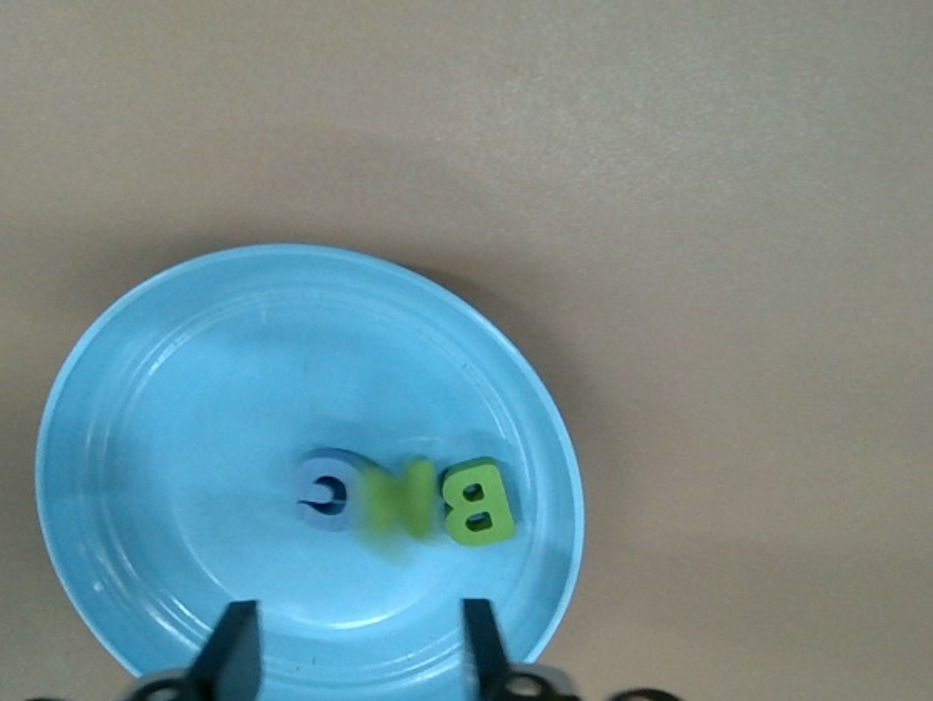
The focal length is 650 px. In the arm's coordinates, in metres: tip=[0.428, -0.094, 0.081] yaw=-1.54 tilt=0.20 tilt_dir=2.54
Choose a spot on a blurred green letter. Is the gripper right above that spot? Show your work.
Blurred green letter: pixel (398, 504)
Spot straight below the gripper: (397, 501)
Offset right in the image ≈ 0.000 m
Offset up in the image ≈ -0.001 m
Image right, in the arm's axes = (cos(yaw), sin(yaw)) = (cos(-1.54), sin(-1.54)) = (0.031, -1.000)
Image up, in the arm's axes = (-sin(yaw), cos(yaw)) = (1.000, 0.031)
Move = offset right · image right + offset up · image up = 0.000 · (0.031, -1.000) + (-0.001) · (1.000, 0.031) = (-0.001, 0.000) m
Goal = tip + move = (0.428, -0.094) + (-0.001, 0.000) = (0.427, -0.094) m
Length of the move = √((-0.001)² + 0.000²) = 0.001 m
Lined up (within 0.02 m)? 0.001 < 0.02, so yes
